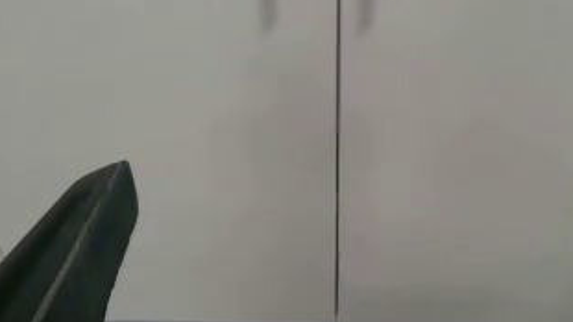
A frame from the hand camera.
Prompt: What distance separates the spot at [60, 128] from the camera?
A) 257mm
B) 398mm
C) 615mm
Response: C

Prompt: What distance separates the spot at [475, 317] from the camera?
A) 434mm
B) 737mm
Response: B

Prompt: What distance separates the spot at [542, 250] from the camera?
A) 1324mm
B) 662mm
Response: B

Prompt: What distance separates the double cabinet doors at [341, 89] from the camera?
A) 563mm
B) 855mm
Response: A

